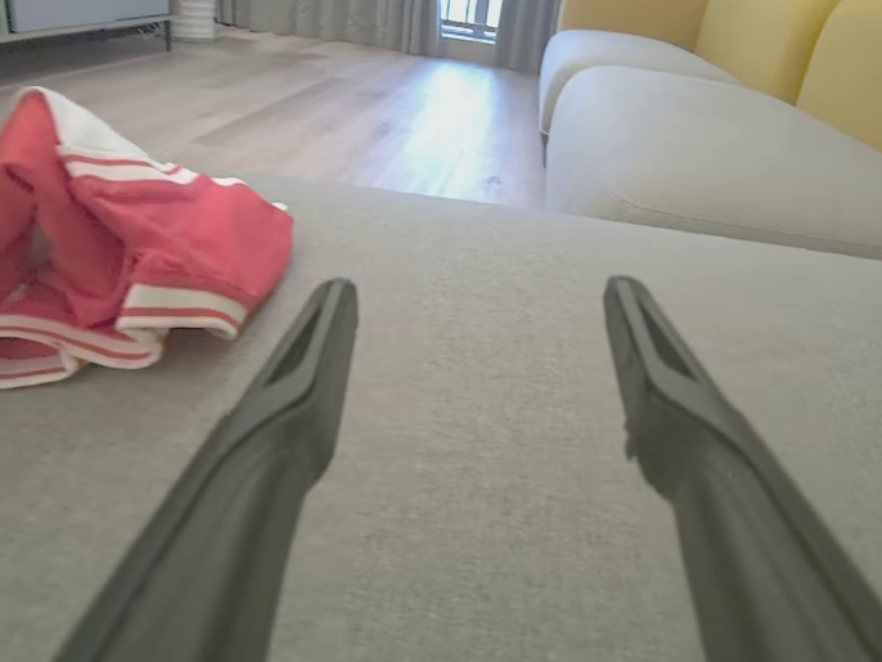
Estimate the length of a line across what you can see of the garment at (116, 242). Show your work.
Actual span ≈ 10.5 cm
Opposite edges: (51, 380), (156, 160)
Span in pixels = sqrt((156 - 51)^2 + (380 - 160)^2) = 244 px
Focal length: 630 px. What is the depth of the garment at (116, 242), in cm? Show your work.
Distance from the camera = focal length * actual span / span in pixels = 630 * 10.5 / 244 = 27.1 cm
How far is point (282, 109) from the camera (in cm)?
217.5
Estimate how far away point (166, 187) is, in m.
0.29
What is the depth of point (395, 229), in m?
0.43
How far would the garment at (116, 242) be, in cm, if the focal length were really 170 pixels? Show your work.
Distance from the camera = focal length * actual span / span in pixels = 170 * 10.5 / 244 = 7.3 cm
